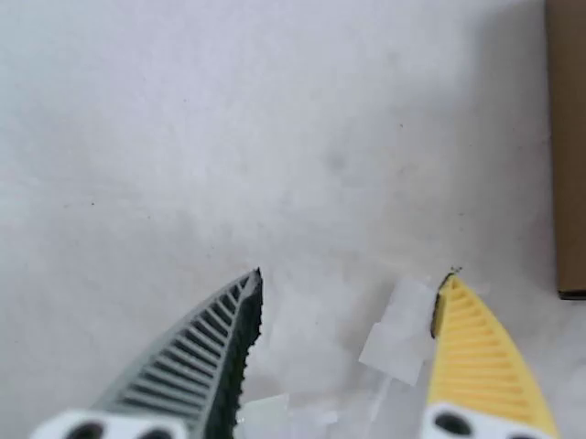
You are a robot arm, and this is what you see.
- Looking at this photo, what's the depth of the white table near (x=228, y=110) in mm?
= 210
- What's the camera's distance to pixel (x=520, y=305) in mm?
= 174
- Calculate the distance from pixel (x=36, y=188) to pixel (x=118, y=101). I need it in mm.
= 60
- Does the camera see pixel (x=36, y=188) at a greater distance than pixel (x=408, y=415)?
= Yes.
- Farther one, pixel (x=263, y=22) or pixel (x=204, y=230)?
= pixel (x=263, y=22)
